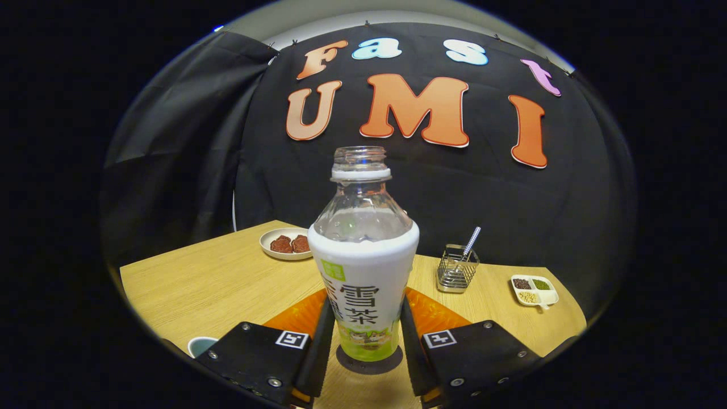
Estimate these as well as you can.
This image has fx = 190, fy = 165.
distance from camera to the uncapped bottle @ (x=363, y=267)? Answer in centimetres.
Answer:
Around 7.9 centimetres.
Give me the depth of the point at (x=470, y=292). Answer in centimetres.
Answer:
Maybe 31.4 centimetres.
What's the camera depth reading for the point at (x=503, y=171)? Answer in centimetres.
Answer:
About 42.1 centimetres from the camera.
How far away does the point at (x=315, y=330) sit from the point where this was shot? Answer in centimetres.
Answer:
Around 8.1 centimetres.
